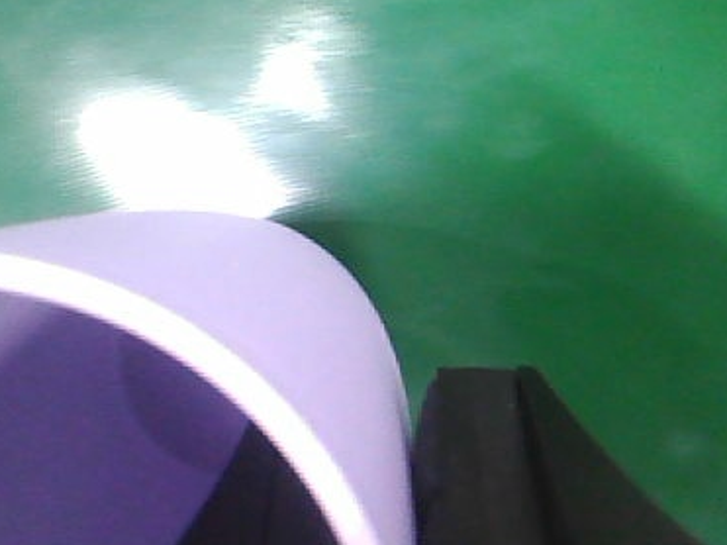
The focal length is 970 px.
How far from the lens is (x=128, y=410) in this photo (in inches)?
7.20

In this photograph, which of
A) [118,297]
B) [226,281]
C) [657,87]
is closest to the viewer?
[118,297]

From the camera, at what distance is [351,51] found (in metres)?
0.19

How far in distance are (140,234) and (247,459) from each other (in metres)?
0.03

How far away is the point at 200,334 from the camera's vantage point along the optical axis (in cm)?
7.7

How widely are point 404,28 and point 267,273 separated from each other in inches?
3.17

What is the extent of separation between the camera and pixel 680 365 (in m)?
0.19

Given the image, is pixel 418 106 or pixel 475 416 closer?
pixel 475 416

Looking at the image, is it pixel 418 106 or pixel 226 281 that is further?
pixel 418 106

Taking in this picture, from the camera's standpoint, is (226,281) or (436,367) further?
(436,367)

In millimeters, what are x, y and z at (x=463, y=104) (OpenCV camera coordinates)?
(19, -32, 184)

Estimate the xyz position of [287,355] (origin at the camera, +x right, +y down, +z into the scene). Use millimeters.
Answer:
(-7, 7, 88)

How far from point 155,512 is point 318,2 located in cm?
9.8

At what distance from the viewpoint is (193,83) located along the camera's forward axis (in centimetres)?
19.4

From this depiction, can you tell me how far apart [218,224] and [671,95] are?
0.09m

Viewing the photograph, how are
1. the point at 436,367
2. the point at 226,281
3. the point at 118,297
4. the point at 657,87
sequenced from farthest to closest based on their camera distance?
the point at 436,367 → the point at 657,87 → the point at 226,281 → the point at 118,297

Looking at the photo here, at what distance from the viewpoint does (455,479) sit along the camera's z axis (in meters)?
0.10

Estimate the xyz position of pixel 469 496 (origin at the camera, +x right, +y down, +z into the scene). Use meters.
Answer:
(0.010, 0.021, 0.092)

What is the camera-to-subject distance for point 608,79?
0.18m

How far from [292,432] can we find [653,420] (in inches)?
5.49

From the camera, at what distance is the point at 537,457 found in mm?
96

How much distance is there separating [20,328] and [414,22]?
0.09 m

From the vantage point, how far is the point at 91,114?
19.8cm
